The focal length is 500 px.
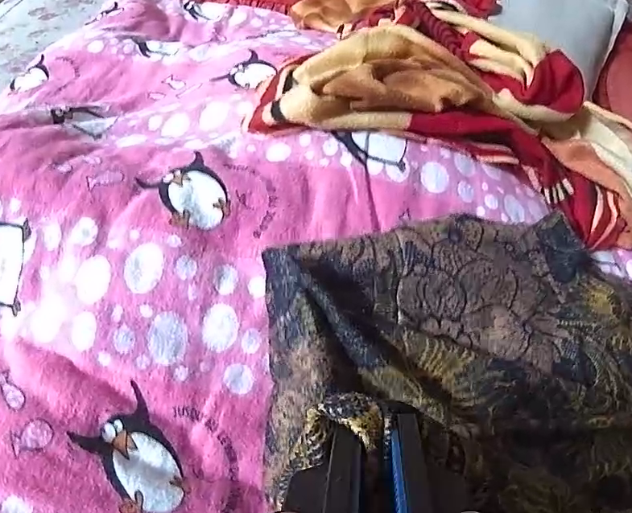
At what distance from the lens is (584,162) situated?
338mm

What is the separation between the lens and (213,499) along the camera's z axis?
0.183 meters

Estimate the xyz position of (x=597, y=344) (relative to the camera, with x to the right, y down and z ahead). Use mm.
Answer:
(162, 48, 250)

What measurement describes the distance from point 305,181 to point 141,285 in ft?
0.344

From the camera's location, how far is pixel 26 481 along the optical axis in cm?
15.5

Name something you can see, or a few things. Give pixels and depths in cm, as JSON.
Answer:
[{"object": "dark patterned garment", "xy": [539, 350], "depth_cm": 23.6}, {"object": "pink penguin blanket", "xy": [56, 285], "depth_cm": 20.9}]

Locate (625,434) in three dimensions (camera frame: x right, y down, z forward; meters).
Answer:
(0.171, 0.096, 0.223)

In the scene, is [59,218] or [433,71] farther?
[433,71]

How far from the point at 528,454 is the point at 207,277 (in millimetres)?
176

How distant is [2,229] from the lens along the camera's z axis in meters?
0.211

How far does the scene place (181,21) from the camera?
1.526 ft

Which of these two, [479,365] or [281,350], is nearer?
[281,350]

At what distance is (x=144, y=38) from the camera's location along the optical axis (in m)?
0.403

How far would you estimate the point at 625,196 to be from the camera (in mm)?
319

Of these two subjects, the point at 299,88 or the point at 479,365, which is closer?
the point at 479,365

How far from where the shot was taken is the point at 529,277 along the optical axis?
0.818ft

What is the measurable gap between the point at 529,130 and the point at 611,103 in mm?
559

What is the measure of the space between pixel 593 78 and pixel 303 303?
2.451 feet
